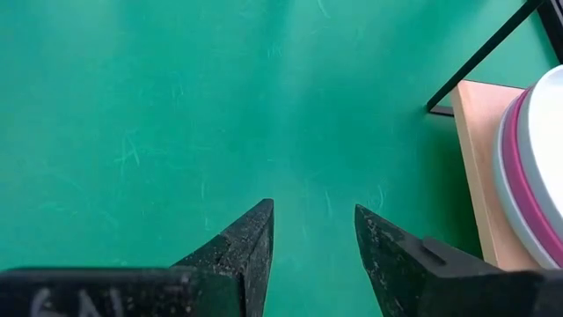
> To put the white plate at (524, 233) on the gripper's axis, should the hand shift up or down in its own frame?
Down.
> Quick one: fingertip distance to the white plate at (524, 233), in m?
~0.170 m.
